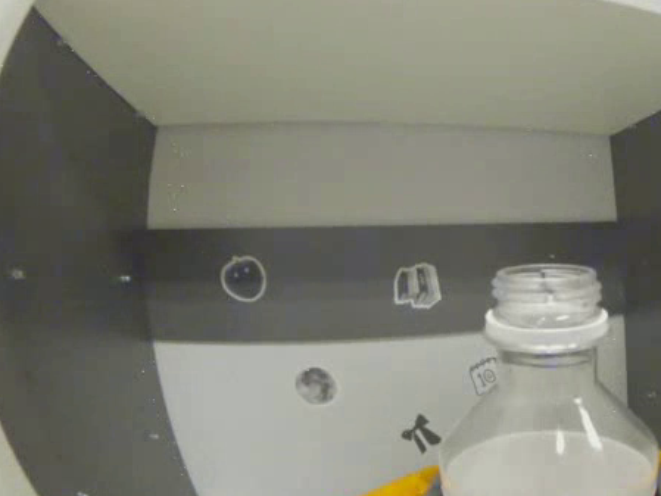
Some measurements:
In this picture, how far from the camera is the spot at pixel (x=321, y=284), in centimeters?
45.1 centimeters.

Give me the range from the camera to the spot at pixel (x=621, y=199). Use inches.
17.1 inches.

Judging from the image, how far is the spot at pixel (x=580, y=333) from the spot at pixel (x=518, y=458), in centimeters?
3.8 centimeters.

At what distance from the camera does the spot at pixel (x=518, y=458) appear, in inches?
3.8 inches.

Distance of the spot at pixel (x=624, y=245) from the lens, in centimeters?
43.2 centimeters.

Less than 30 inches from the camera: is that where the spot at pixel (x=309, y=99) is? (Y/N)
Y.

